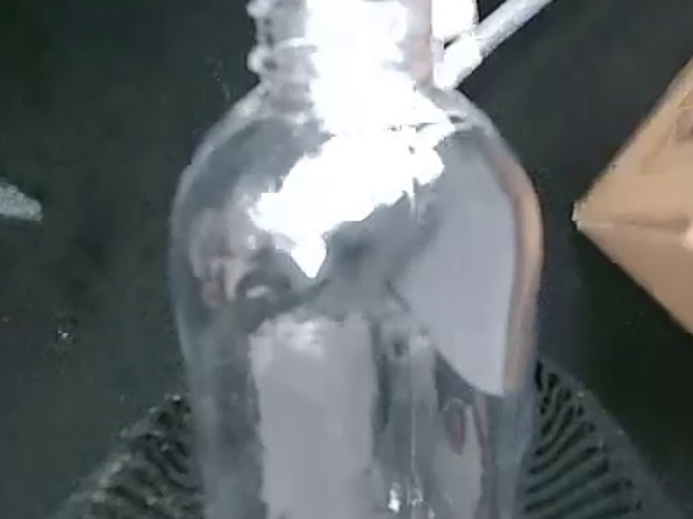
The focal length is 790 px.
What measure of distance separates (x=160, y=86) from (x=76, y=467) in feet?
0.276

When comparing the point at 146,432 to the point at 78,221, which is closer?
the point at 146,432

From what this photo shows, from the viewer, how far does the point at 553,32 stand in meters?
0.179

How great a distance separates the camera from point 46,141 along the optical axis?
0.173 meters

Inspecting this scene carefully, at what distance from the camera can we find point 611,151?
182 millimetres

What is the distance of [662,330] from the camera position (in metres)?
0.190

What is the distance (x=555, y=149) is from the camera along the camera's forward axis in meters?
0.181

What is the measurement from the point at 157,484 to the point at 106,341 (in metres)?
0.082

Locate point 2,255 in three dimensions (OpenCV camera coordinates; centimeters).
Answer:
(-7.2, -0.1, 17.4)

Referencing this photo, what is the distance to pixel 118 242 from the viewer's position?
175 millimetres

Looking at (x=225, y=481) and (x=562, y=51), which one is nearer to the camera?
(x=225, y=481)

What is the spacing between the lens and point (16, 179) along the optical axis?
173 mm

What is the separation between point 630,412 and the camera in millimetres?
192

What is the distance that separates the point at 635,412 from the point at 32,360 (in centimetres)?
14.0

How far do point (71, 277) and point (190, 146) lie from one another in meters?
0.038

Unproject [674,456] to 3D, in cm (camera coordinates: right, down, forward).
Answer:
(8.2, 5.0, 19.5)

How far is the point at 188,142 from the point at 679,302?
4.52 inches

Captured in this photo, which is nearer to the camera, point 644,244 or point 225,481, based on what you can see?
point 225,481

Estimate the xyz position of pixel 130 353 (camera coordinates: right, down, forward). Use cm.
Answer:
(-4.7, 2.0, 17.7)

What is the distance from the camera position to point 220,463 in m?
0.100

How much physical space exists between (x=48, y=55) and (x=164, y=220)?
0.133ft
